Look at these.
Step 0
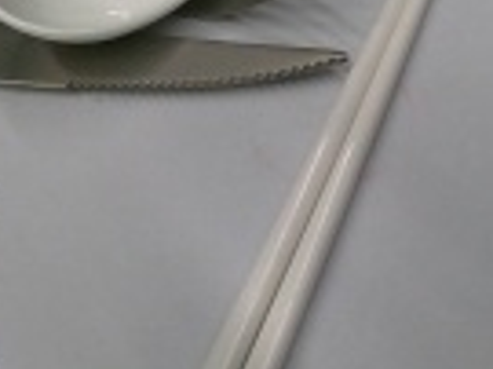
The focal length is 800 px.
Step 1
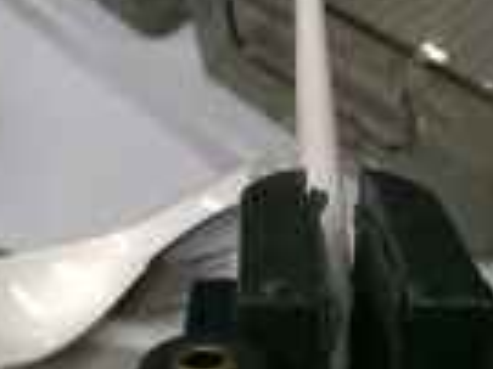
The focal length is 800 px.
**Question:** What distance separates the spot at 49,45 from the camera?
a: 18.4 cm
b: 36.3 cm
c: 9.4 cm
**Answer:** b

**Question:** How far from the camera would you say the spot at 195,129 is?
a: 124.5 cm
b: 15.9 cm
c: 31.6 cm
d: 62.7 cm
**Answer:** c

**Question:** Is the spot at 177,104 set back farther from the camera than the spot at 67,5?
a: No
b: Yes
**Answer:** a

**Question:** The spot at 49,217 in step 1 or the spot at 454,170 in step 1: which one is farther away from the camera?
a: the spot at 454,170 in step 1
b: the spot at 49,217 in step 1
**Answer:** b

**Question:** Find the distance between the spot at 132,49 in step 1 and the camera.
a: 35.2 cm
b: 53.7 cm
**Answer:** a

